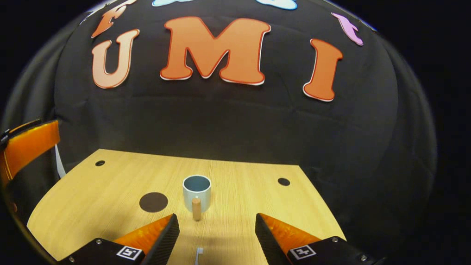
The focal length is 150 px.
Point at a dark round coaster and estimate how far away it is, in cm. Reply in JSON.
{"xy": [153, 201], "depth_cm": 40.1}
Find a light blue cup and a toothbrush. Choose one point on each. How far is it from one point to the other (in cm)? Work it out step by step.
Light blue cup: pixel (196, 182), depth ≈ 41.4 cm
Toothbrush: pixel (200, 249), depth ≈ 26.7 cm
Offset across the image ≈ 15.2 cm
Depth offset = 41.4 - 26.7 = 14.7 cm
Distance = √(offset across the image² + depth offset²) = √(15.2² + 14.7²) = 21.1 cm
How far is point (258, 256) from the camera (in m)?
0.247
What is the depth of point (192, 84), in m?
0.502
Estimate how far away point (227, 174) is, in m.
0.568
